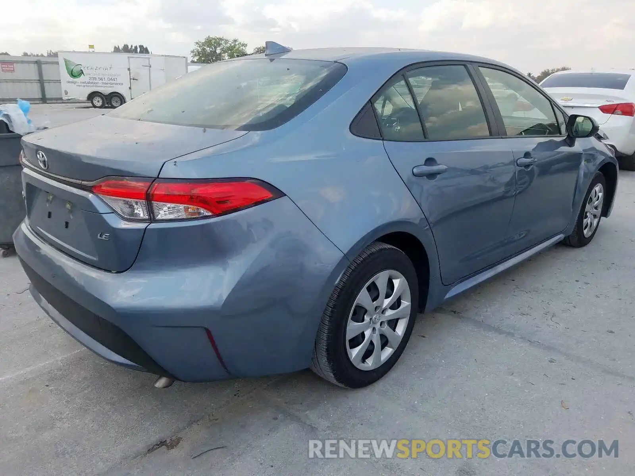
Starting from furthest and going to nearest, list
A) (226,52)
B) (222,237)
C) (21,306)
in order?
1. (226,52)
2. (21,306)
3. (222,237)

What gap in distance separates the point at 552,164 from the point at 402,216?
5.79 ft

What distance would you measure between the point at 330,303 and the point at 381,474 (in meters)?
0.71

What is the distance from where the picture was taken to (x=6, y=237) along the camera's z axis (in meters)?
4.52

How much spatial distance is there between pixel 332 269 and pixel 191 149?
29.1 inches

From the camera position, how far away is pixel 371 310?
97.2 inches

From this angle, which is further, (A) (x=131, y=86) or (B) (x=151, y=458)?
(A) (x=131, y=86)

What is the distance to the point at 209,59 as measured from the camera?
2650 inches

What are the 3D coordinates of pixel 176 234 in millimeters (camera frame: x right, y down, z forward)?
(-514, -12, 1901)

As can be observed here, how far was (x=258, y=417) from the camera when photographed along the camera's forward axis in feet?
7.91

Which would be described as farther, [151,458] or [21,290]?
[21,290]

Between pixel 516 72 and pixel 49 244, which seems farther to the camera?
pixel 516 72

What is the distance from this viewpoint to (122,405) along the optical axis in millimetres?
2494

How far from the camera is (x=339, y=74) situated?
8.29 feet

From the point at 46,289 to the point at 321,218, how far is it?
1.30m

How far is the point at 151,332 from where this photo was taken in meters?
1.96

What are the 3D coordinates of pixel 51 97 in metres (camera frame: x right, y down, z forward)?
(-16.56, -8.73, 32.50)

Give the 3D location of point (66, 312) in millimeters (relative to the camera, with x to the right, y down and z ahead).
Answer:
(-1074, 321, 2238)

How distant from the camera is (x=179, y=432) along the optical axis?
231 cm

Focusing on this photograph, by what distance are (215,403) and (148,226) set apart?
1.05 meters

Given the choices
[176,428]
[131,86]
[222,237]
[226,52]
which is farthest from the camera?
[226,52]

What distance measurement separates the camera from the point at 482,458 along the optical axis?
217cm

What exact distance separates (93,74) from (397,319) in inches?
1099
